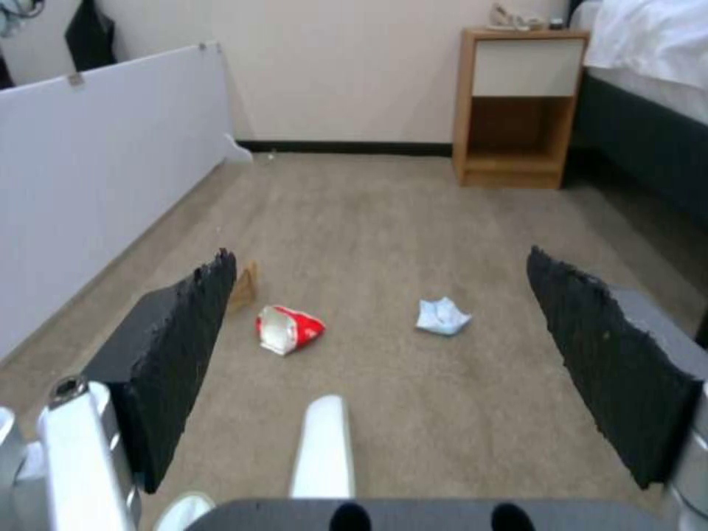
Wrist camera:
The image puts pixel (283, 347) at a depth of eighty-one centimetres.
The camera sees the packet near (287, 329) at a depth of eighty-two centimetres.
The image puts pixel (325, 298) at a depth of ninety-seven centimetres.
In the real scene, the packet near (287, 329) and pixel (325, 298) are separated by seventeen centimetres, point to point.
